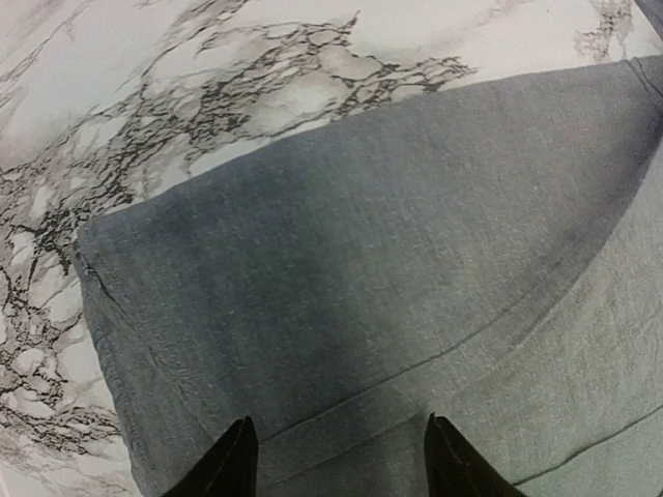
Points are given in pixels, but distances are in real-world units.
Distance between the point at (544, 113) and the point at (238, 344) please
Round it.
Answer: about 15 centimeters
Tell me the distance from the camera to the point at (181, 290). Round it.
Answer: about 11 centimeters
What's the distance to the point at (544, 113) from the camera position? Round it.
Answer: about 13 centimeters
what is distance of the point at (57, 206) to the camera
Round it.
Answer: about 12 centimeters
